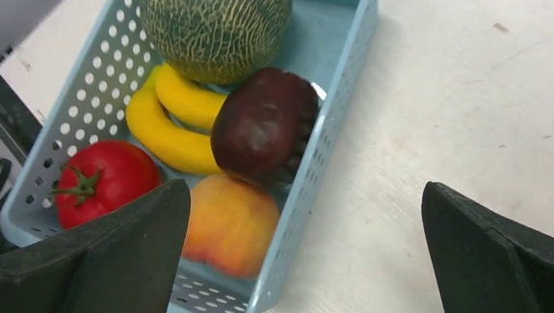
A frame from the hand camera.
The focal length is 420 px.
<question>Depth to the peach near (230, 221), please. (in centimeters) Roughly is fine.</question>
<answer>29 centimeters.</answer>
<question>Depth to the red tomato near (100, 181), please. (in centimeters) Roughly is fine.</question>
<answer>33 centimeters.</answer>
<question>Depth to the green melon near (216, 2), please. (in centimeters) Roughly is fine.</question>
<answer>28 centimeters.</answer>
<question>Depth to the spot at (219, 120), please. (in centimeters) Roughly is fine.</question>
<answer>29 centimeters.</answer>
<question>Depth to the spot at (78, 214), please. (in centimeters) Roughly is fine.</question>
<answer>32 centimeters.</answer>
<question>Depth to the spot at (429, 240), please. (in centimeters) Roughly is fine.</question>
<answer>14 centimeters.</answer>
